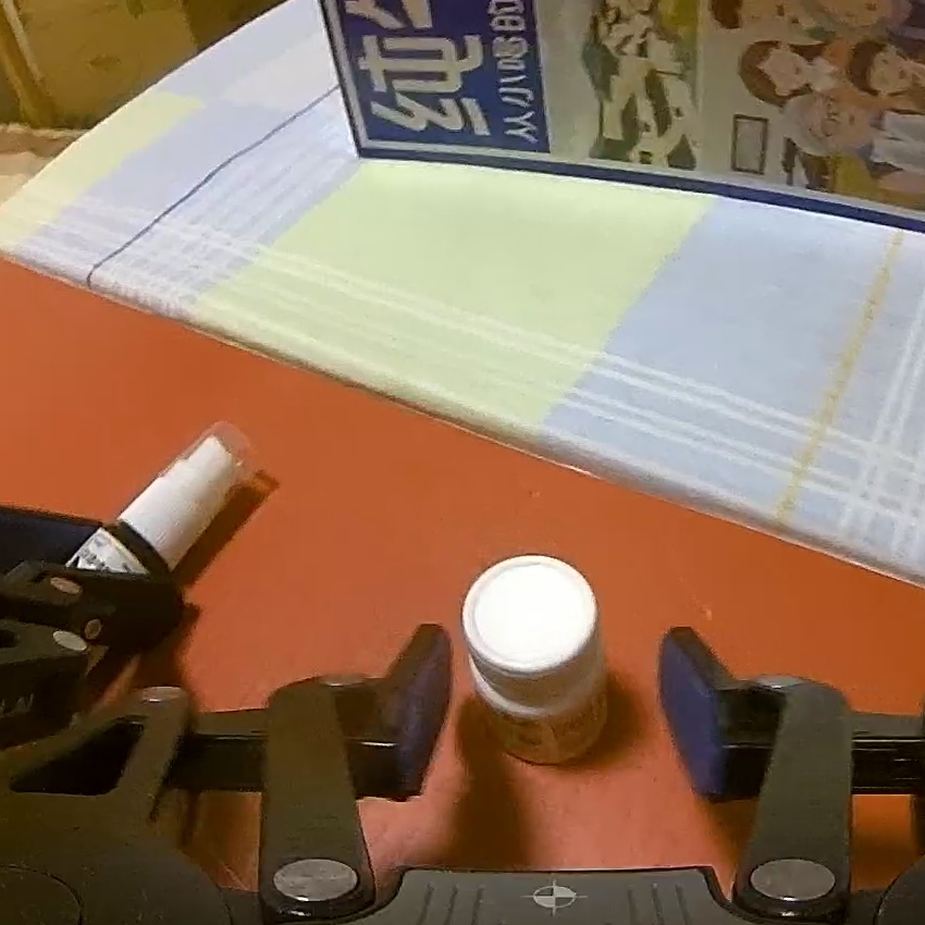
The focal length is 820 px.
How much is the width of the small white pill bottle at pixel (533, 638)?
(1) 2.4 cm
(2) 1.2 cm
1
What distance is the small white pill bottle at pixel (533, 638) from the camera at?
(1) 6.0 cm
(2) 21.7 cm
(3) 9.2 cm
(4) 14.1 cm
4
